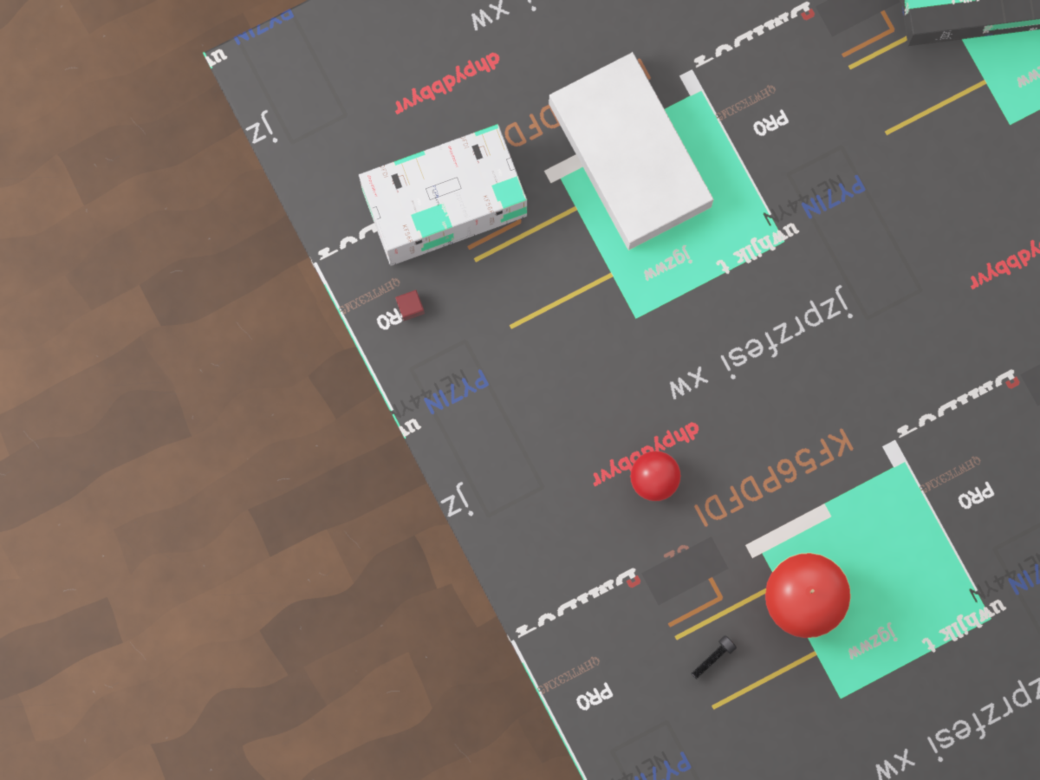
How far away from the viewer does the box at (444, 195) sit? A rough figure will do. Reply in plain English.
In this image, the depth of the box at (444, 195) is roughly 261 cm.
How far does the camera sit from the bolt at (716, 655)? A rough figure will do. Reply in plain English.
In camera coordinates, the bolt at (716, 655) has a depth of 261 cm.
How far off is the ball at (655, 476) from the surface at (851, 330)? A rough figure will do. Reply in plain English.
The actual distance between the surface at (851, 330) and the ball at (655, 476) is close to 22 cm.
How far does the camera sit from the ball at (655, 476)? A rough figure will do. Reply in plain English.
The ball at (655, 476) sits 260 cm from the camera.
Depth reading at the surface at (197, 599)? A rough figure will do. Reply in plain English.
Along the camera's viewing axis, the surface at (197, 599) is 326 cm out.
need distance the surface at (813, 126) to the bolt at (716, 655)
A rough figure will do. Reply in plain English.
The vector from the surface at (813, 126) to the bolt at (716, 655) has a length of 47 cm.
